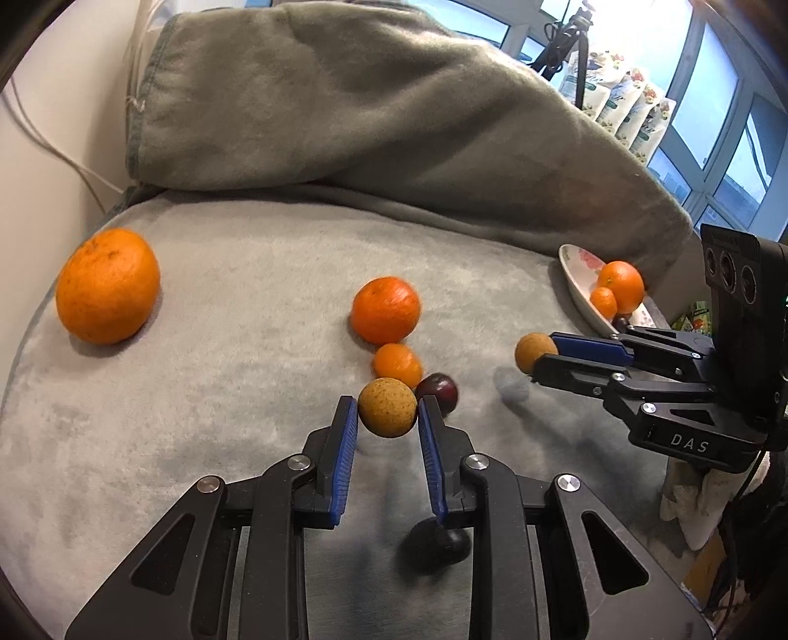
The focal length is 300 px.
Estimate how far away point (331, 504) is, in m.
0.067
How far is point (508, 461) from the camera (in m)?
0.150
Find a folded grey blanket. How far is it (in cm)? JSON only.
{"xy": [345, 98], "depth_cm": 19.6}
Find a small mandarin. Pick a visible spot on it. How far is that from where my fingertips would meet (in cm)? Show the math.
Where the fingertips would meet: at (387, 405), depth ≈ 13.1 cm
Small mandarin: at (398, 364), depth ≈ 15.7 cm
Ahead = object depth - fingertip depth = 15.7 - 13.1 = 2.6 cm
Right of the fingertips ≈ 0.5 cm
Down from the fingertips ≈ -1.5 cm
Straight-line distance = √(ahead² + right² + down²) = √(2.6² + 0.5² + (-1.5)²) = 3.0 cm
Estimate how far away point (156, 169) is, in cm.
17.5
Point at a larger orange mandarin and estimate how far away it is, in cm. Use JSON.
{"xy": [385, 309], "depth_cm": 16.3}
